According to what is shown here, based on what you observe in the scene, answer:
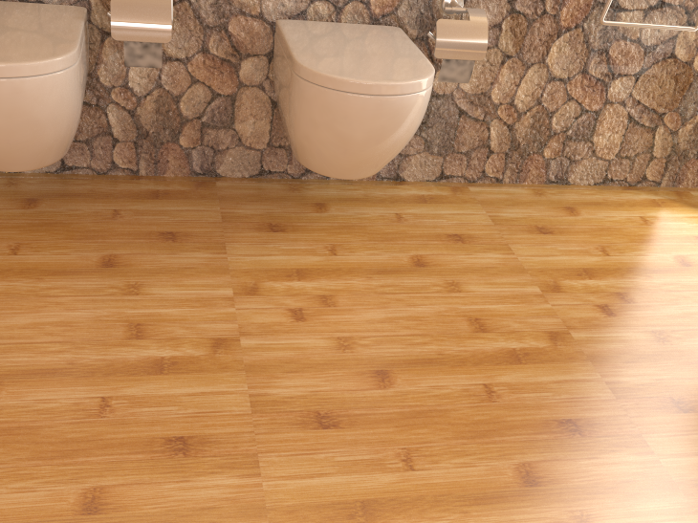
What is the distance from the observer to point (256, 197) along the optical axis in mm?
2595

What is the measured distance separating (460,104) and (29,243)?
1.35 meters

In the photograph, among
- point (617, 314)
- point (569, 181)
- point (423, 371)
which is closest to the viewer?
point (423, 371)

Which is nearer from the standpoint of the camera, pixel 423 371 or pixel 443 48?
pixel 423 371

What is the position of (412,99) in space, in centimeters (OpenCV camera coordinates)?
(16, -40, 212)

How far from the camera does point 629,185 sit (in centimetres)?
297

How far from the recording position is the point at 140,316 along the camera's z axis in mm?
1985

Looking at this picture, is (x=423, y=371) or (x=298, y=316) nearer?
(x=423, y=371)

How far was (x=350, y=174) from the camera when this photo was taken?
2.33 metres

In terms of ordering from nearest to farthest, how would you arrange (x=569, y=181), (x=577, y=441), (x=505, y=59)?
1. (x=577, y=441)
2. (x=505, y=59)
3. (x=569, y=181)

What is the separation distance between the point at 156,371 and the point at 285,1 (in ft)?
3.81

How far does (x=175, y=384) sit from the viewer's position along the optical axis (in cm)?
179

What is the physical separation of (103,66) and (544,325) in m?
1.41

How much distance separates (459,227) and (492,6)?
2.15ft

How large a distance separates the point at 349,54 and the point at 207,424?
104 centimetres

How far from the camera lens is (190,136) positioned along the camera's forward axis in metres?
2.56

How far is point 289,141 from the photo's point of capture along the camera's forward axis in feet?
8.04

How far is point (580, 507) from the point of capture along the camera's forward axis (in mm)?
1612

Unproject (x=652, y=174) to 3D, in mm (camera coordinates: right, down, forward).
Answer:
(1054, -301, 2966)

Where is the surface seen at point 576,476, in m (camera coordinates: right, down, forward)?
(0.46, 0.43, 1.69)

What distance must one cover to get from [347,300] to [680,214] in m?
1.34

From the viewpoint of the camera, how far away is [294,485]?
5.17 ft

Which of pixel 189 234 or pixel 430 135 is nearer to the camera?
pixel 189 234
